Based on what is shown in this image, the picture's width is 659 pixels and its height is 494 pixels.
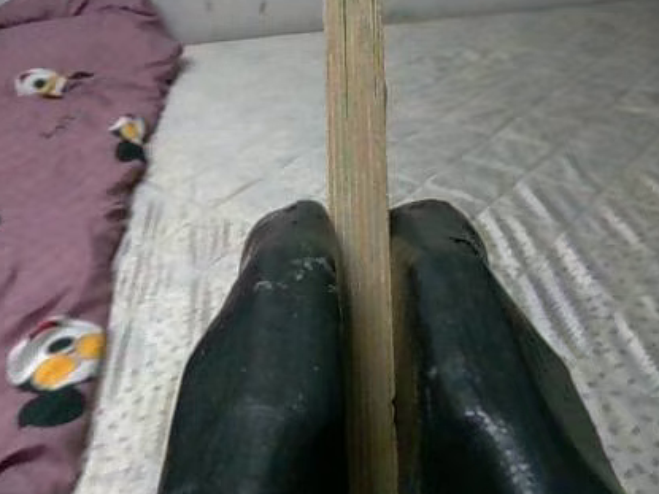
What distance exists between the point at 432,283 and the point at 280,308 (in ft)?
0.06

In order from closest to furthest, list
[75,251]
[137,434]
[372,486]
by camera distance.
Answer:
[372,486]
[137,434]
[75,251]

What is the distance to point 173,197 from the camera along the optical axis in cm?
86.9

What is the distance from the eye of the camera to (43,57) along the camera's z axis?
1.21 metres

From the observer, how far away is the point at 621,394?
0.55m

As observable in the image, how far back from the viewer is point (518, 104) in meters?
1.02

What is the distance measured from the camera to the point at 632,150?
34.49 inches

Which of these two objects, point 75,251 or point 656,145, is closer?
point 75,251

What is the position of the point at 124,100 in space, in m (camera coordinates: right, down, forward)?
(-0.354, -0.252, 1.085)

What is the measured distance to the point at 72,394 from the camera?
572mm

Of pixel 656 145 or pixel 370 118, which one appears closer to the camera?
pixel 370 118

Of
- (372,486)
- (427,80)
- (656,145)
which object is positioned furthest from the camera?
(427,80)

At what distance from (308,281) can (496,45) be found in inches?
51.13

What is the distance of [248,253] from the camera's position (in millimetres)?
82

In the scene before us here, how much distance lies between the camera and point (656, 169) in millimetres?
829

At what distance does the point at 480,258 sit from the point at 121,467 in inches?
20.52

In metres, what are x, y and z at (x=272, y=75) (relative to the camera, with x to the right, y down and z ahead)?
(-0.110, -0.330, 1.214)

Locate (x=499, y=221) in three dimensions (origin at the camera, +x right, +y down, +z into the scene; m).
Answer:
(0.200, -0.031, 0.762)

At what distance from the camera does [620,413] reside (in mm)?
531

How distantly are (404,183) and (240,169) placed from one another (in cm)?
23.8

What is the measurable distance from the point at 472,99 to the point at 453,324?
3.432ft

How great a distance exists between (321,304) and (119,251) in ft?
2.46
